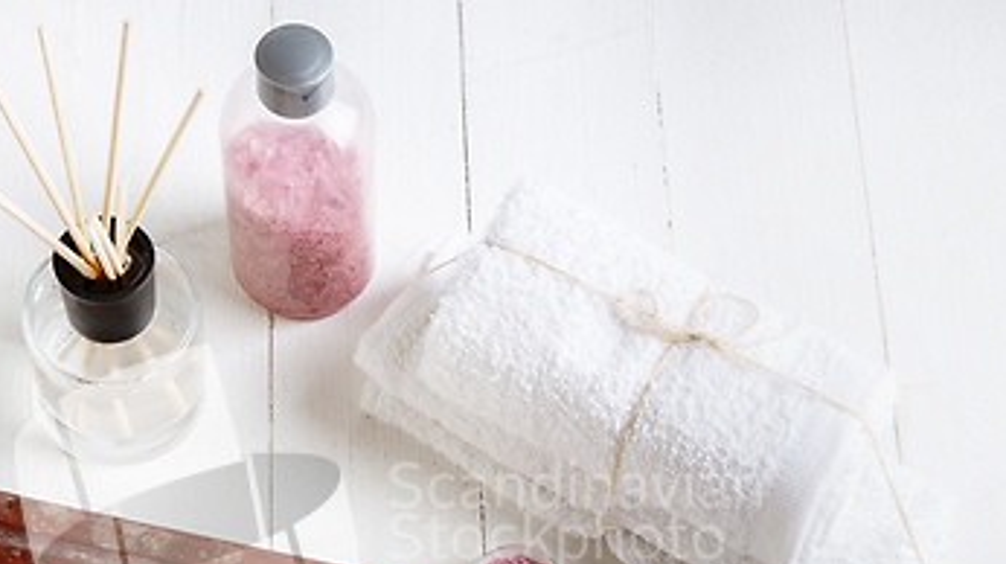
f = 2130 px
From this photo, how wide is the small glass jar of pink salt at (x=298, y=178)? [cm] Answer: 7.1
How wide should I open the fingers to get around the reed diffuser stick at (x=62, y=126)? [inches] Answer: 0.1
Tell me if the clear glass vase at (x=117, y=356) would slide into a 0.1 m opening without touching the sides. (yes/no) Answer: Yes.
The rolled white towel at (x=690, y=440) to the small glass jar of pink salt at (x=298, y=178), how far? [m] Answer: 0.229
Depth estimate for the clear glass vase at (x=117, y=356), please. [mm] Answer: 1099
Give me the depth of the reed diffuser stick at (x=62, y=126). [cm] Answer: 99.8
